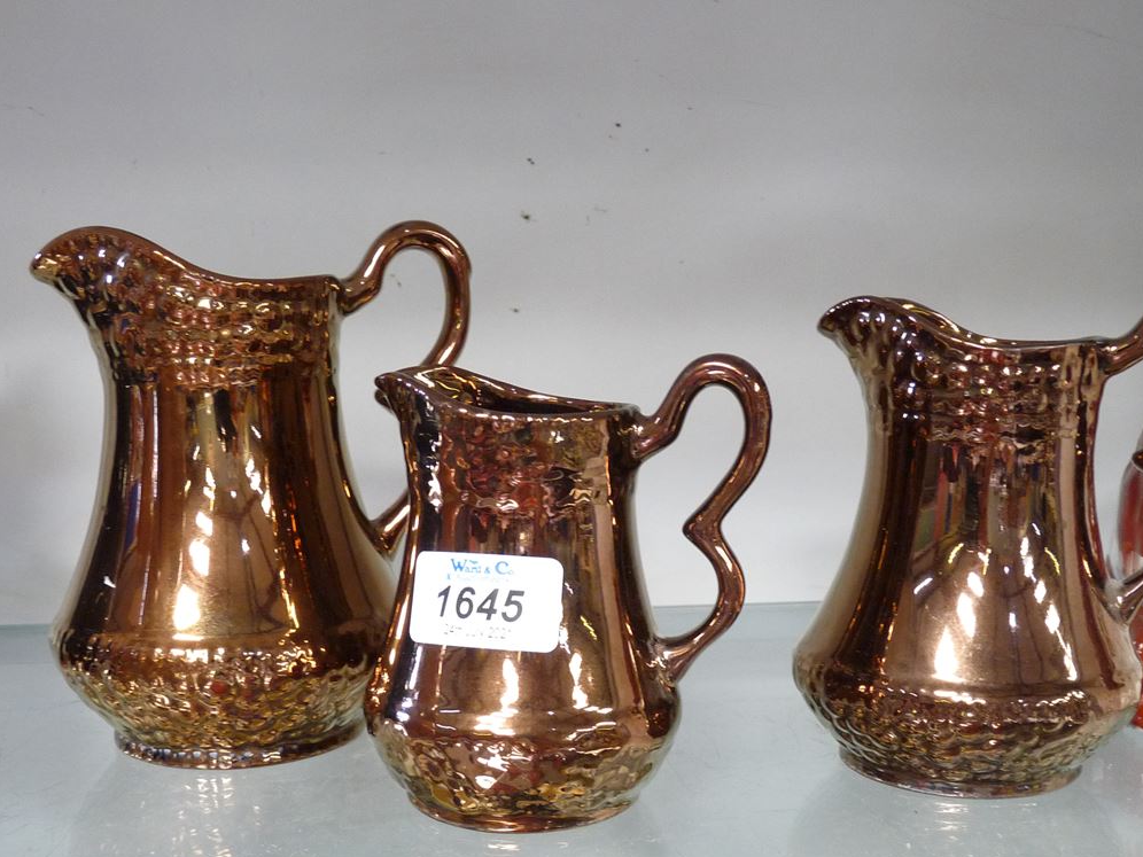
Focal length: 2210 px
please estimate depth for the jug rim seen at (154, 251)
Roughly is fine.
62 cm

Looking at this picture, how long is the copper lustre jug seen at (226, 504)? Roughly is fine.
14 cm

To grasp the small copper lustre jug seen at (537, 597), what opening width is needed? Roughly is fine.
12 cm

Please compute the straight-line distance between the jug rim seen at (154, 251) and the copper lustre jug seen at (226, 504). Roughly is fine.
7 cm

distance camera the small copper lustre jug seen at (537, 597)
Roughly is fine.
59 cm

